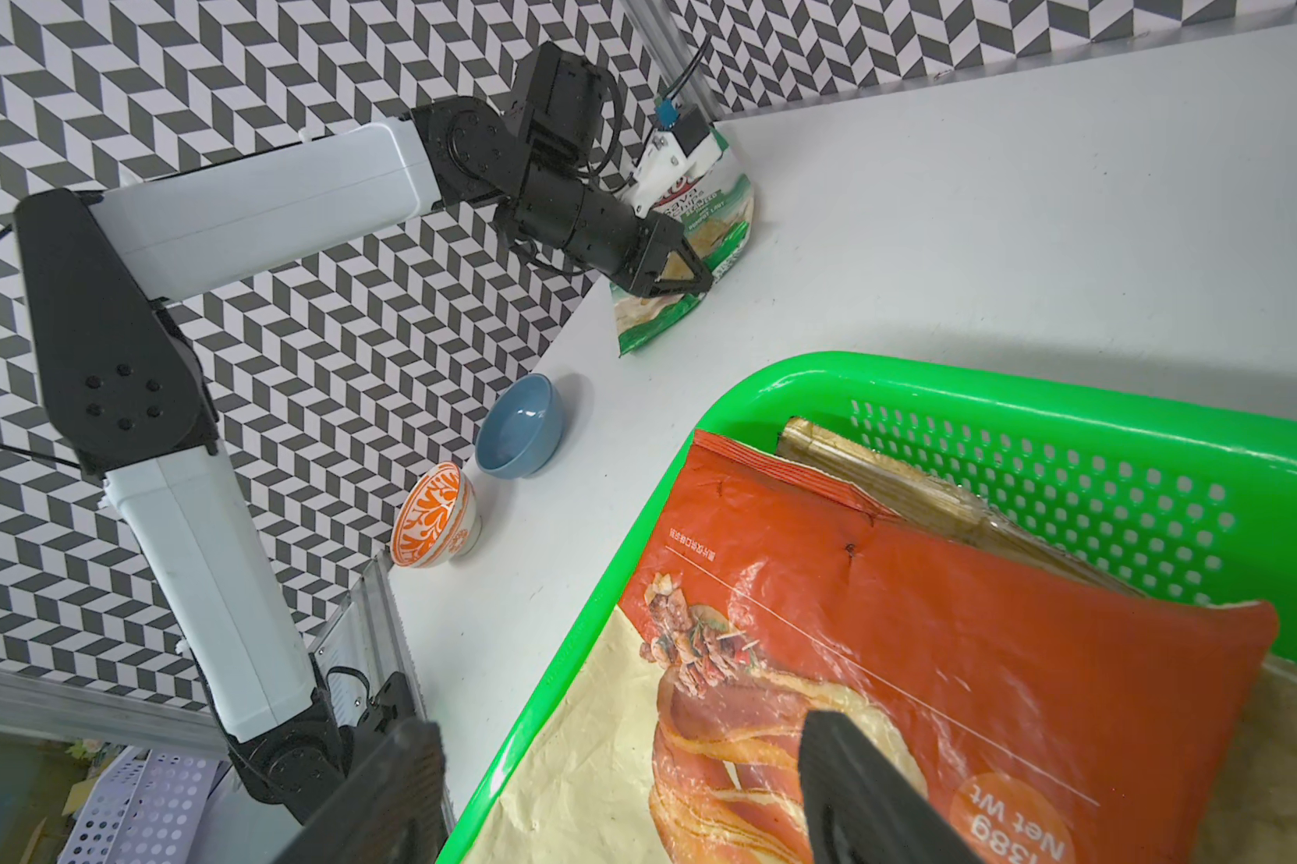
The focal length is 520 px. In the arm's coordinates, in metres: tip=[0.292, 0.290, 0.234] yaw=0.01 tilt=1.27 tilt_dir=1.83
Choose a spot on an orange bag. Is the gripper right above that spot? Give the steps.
Orange bag: pixel (1050, 700)
Where the gripper would land: (908, 849)
Error right in the picture: about 0.069 m
Error up in the picture: about 0.019 m
Picture right, in the arm's axes = (cos(yaw), sin(yaw)) = (cos(0.01), sin(0.01)) = (1.000, 0.010)
Picture up, in the arm's axes = (-sin(yaw), cos(yaw)) = (-0.010, 1.000)
Move = error right * picture right + error up * picture up = 0.069 * (1.000, 0.010) + 0.019 * (-0.010, 1.000) = (0.069, 0.020) m
Target = tip + move = (0.292, 0.290) + (0.069, 0.020) = (0.361, 0.310) m
Distance to move = sqrt(0.069^2 + 0.020^2) = 0.072 m
Lined up (within 0.02 m)? 0.072 >= 0.02, so no
